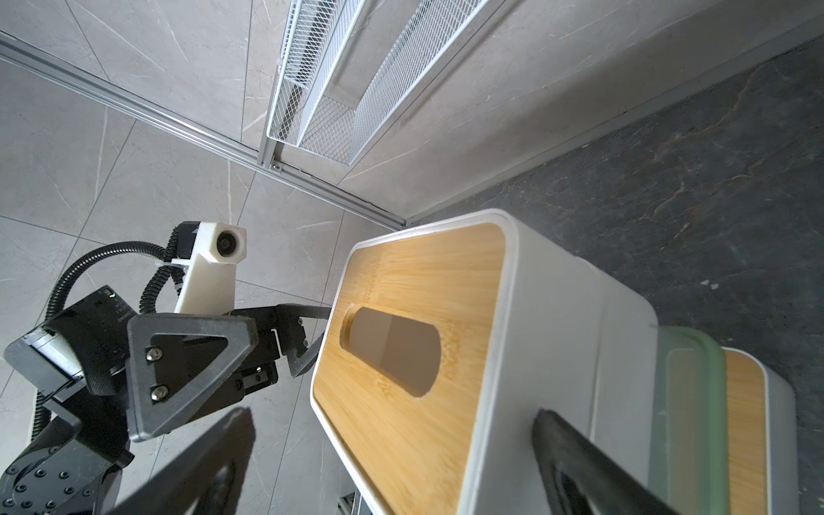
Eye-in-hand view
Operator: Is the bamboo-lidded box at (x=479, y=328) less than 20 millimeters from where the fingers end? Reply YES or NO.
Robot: NO
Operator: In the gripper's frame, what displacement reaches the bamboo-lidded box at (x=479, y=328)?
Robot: right 28 millimeters, up 22 millimeters, forward 19 millimeters
